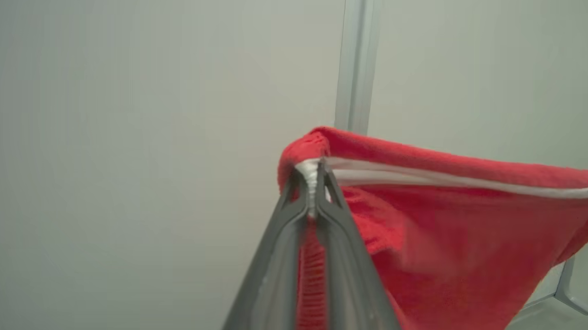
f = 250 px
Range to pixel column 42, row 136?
252 mm.

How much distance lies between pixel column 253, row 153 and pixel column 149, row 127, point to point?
121 mm.

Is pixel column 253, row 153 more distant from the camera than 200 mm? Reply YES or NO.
YES.

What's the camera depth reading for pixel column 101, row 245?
293 mm.

